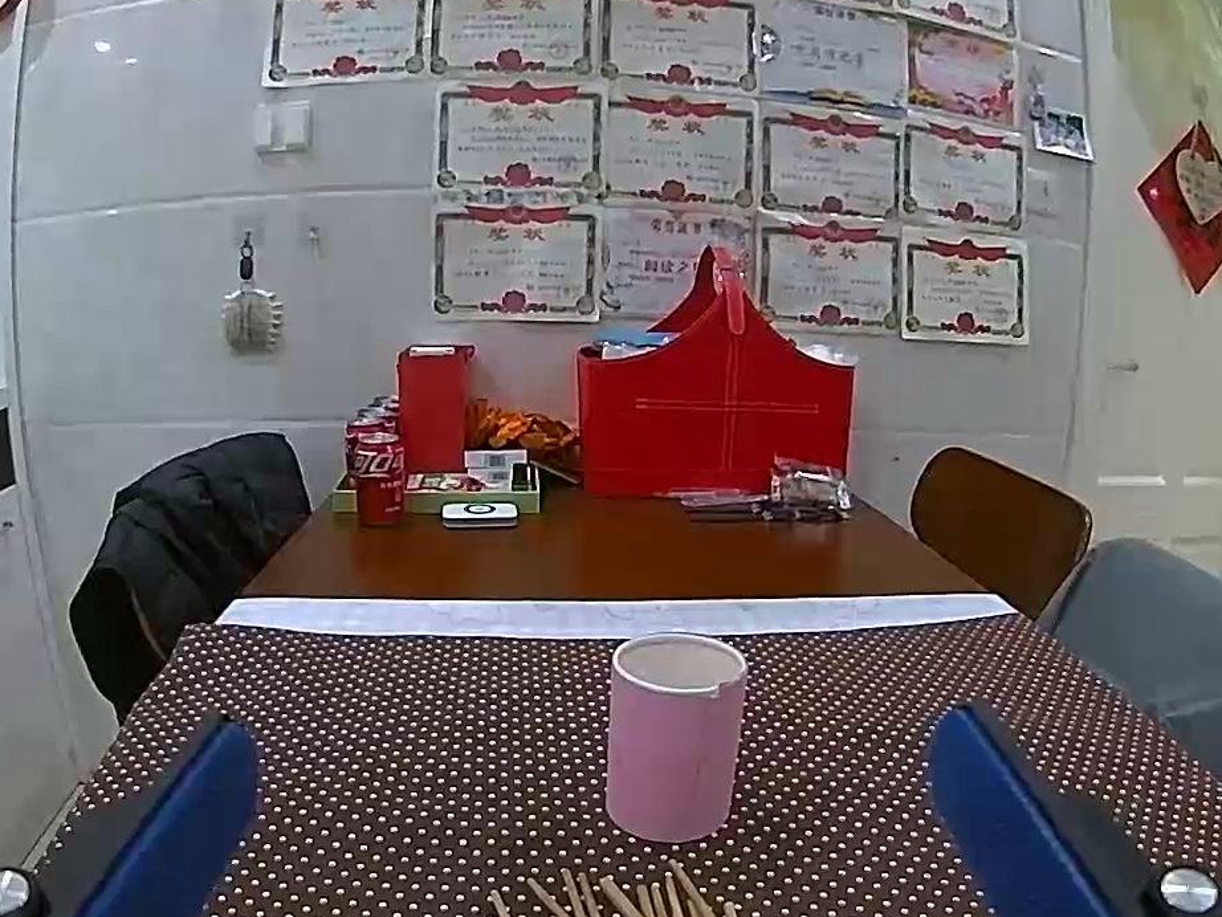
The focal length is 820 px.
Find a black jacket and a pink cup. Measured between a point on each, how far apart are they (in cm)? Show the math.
Black jacket: at (206, 517), depth ≈ 89.4 cm
Pink cup: at (677, 697), depth ≈ 44.0 cm
Gap in the image plane ≈ 51.2 cm
Depth gap = 89.4 - 44.0 = 45.4 cm
Straight-line distance = sqrt(gap in the image plane^2 + depth gap^2) = sqrt(51.2^2 + 45.4^2) = 68.4 cm
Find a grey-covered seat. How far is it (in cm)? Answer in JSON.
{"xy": [1164, 631], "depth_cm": 68.0}
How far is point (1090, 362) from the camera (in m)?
1.443
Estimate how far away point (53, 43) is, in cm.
110.6
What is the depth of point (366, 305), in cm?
130.4
